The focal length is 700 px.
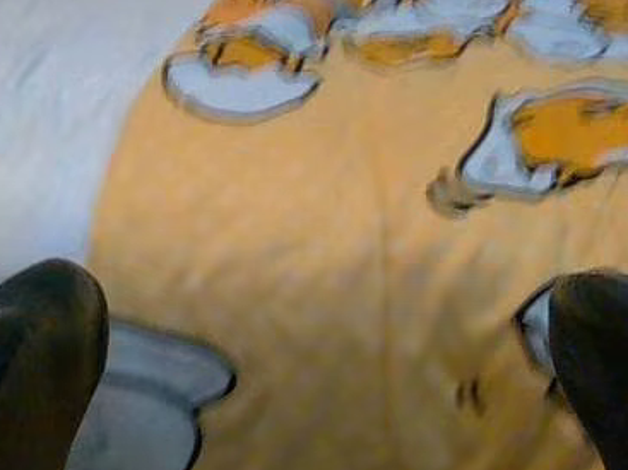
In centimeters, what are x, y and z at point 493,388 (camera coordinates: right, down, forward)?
(11.5, 9.9, 45.6)

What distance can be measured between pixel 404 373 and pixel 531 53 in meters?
0.400

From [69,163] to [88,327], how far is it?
1.496 ft

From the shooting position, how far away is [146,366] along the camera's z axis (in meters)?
0.468

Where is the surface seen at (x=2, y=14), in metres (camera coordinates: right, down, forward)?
(-0.345, -0.244, 0.747)

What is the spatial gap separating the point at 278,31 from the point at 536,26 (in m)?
0.303

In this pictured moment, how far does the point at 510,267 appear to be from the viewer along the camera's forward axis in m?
0.460

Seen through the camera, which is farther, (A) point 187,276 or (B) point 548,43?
(B) point 548,43

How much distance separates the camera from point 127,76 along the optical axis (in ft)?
2.085

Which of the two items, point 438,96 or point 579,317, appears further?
point 438,96

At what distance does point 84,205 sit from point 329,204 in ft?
0.576

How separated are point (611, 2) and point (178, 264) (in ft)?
2.306

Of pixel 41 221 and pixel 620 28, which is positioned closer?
pixel 41 221

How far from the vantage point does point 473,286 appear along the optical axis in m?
0.455

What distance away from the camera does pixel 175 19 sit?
0.768m

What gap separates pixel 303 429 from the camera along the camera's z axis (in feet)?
1.509

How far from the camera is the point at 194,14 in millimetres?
781

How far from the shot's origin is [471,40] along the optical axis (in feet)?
2.400

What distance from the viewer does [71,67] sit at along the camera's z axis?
643 mm

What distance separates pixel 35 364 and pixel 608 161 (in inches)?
20.54

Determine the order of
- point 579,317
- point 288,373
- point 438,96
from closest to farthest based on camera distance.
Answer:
point 579,317
point 288,373
point 438,96

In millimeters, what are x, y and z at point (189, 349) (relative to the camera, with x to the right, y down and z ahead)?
(-84, 76, 459)

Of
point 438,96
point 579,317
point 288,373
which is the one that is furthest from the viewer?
point 438,96
